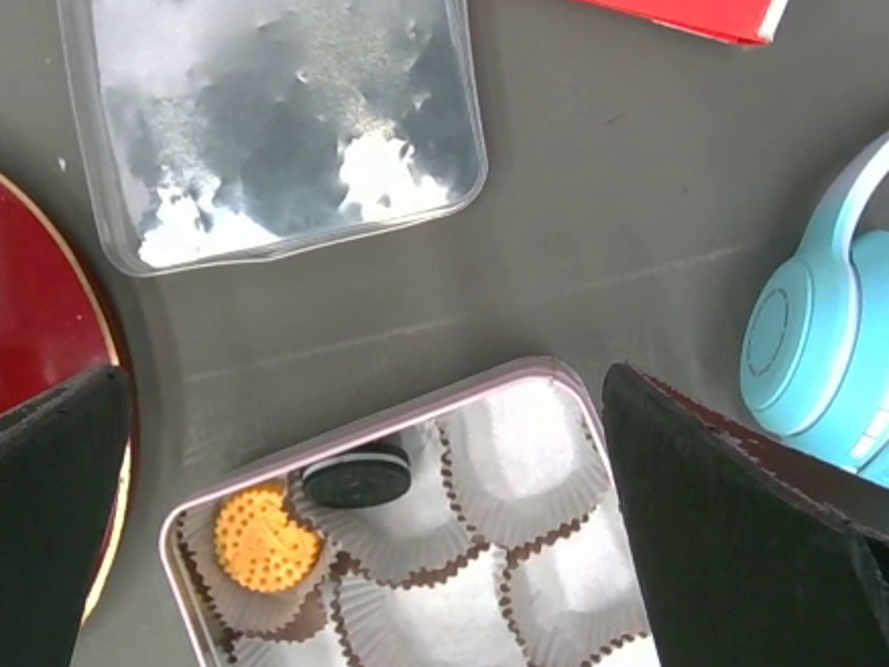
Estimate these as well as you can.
Operator: After a vertical flip (top swapped with bottom), which half of the image would the orange cookie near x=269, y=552 be in, right or left? Format: JSON
Robot: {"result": "left"}
Operator: Which side border of the image, right or left, has less space between it and the orange cookie? Format: JSON
Robot: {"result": "left"}
